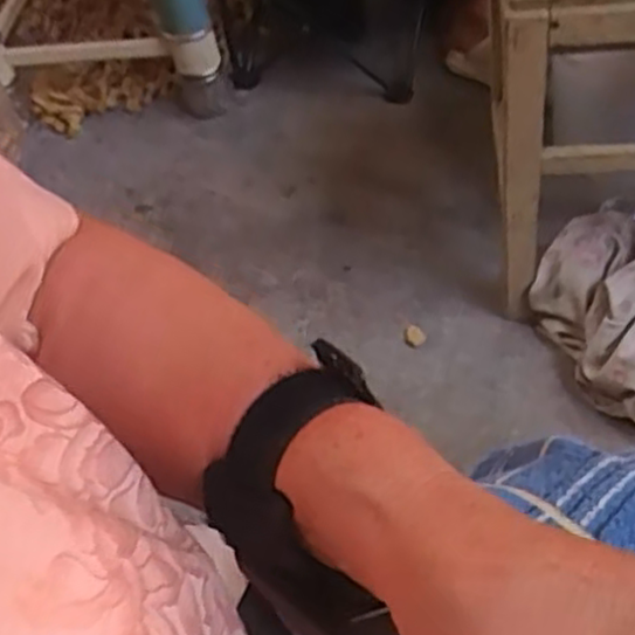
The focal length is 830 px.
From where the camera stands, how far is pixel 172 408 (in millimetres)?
260

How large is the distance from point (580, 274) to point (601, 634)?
0.868 m

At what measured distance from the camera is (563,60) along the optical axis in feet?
4.028

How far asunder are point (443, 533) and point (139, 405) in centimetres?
11.0

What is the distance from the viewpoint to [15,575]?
0.174 meters

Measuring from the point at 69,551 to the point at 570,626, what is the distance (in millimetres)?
114

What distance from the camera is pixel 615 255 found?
1.032 metres

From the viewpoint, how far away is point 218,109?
153.0cm

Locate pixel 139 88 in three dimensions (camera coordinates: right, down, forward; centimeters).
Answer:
(-31.5, -41.6, 167.6)

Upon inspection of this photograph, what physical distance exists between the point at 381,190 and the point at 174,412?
1.141 m

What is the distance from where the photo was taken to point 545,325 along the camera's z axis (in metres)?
1.053

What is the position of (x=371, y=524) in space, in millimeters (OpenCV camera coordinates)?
(14, 54, 213)

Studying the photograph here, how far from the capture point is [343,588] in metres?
0.260

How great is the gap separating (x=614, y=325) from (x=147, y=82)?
106.0 cm

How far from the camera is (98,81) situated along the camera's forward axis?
1700mm

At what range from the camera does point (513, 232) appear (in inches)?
39.16

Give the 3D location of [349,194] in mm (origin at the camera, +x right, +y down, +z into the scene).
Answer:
(59, -195, 1397)
